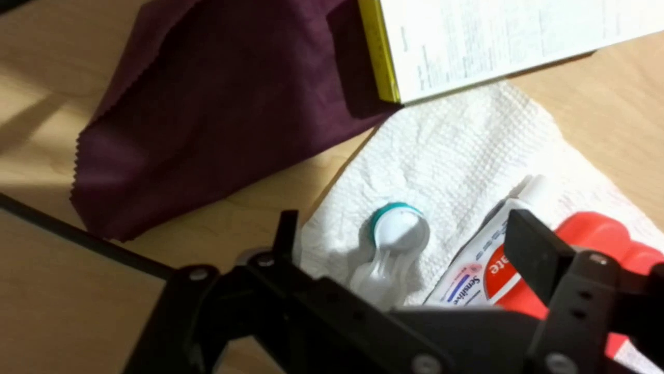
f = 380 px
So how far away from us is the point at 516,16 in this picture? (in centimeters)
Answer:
Around 16 cm.
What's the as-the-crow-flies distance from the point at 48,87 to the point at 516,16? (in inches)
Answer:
About 8 in.
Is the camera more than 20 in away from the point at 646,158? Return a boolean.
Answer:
false
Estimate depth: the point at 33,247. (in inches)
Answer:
About 8 in.
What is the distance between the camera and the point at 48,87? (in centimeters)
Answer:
Around 18 cm.
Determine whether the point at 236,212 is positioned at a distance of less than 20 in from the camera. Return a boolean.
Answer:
true
